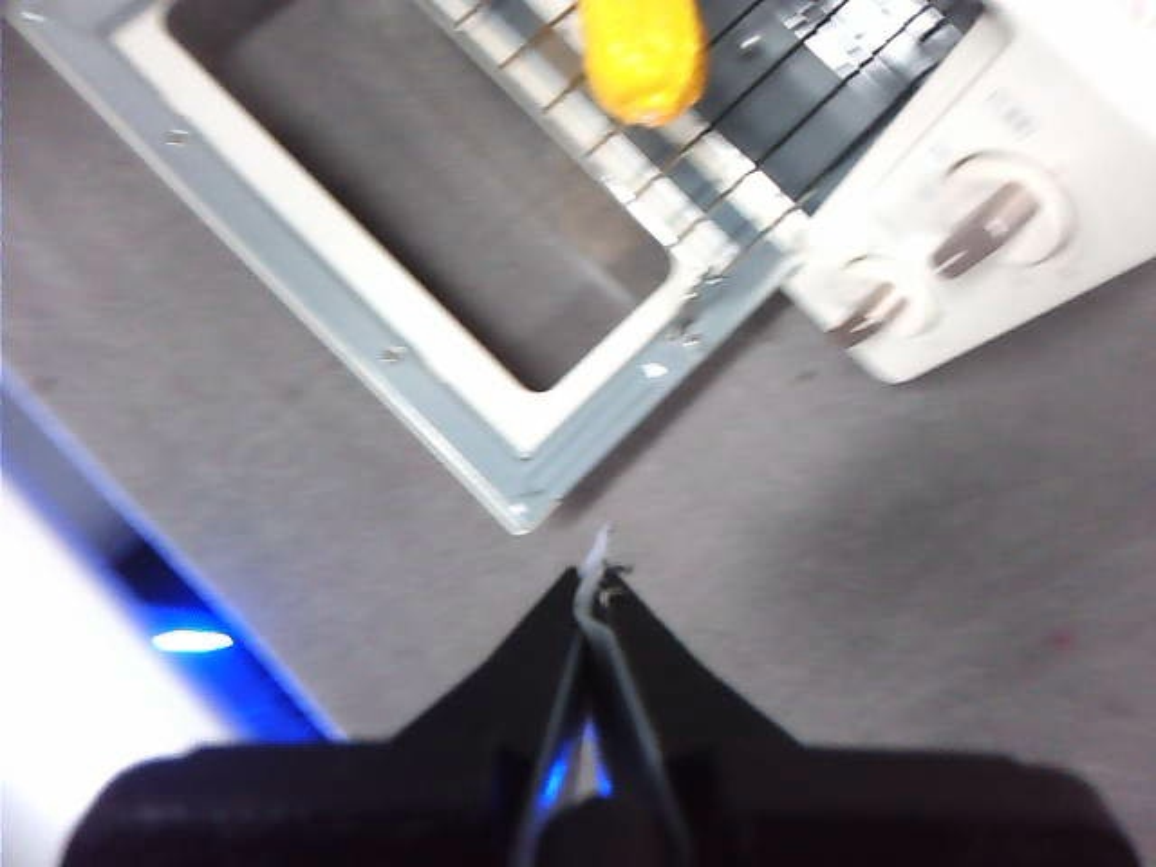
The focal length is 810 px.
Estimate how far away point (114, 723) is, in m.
0.32
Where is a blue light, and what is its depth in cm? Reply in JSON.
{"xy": [177, 640], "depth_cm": 33.0}
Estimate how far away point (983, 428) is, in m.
0.38
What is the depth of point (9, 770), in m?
0.32
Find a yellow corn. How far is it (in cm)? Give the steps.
Pixel: (643, 44)
Edge pixels: (586, 63), (705, 63)
Span in pixels = 705 - 586 = 119 px
Real span ≈ 4.2 cm
Depth = focal length · real span / span in pixels = 810 · 4.2 / 119 = 28.6 cm
